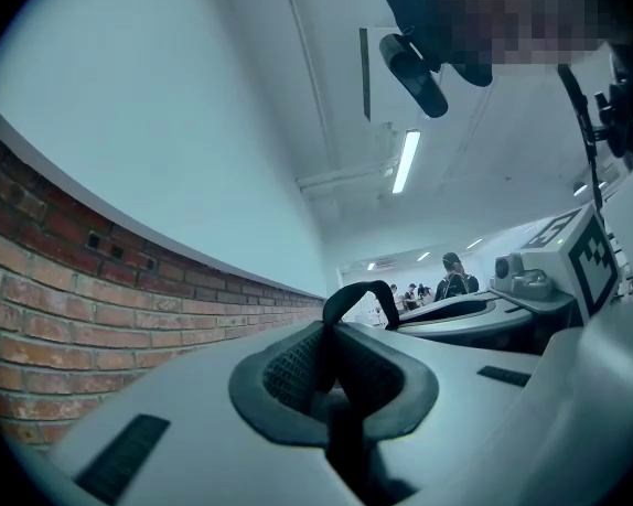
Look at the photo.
I need the actual distance from the spot at (419,175) to the spot at (320,221), not the on-screen one. Give it in cm. A rough figure will do. Spell it out. Two hundred twelve centimetres.
how much further back is the spot at (405,151) compared to the spot at (351,96)
Give it in cm. A rough figure will do. Spell it out. Thirty centimetres.
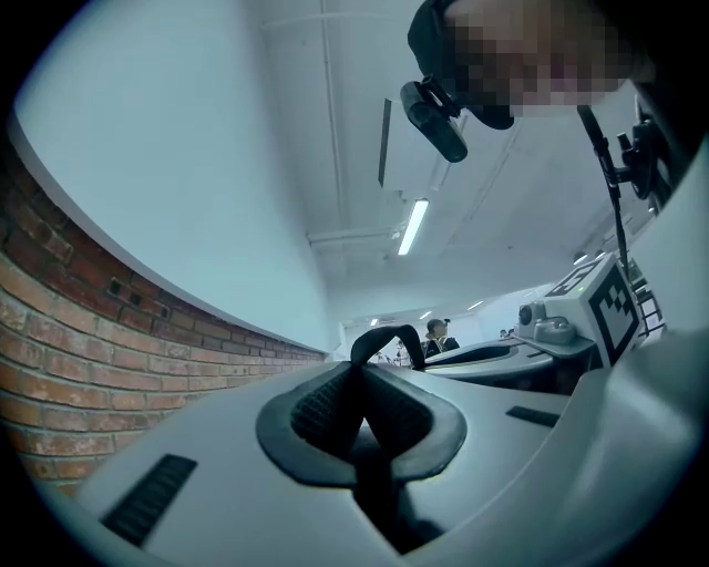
I need the actual distance from the spot at (291,235) to the spot at (442,251), not the on-screen one. Give it in cm. A rough figure will do. Spell it out. Three hundred twenty-nine centimetres.
how much further back is the spot at (324,240) compared to the spot at (291,235)
Give it in cm. A rough figure will do. Spell it out. Seventy-three centimetres.
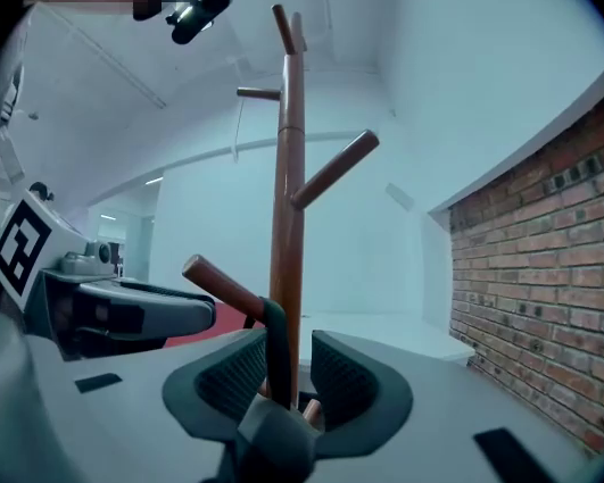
I need the actual distance from the spot at (406,269) to the spot at (366,282), not the on-screen one. Give it in cm. A rough figure will do. Spell it out. Twenty-nine centimetres.
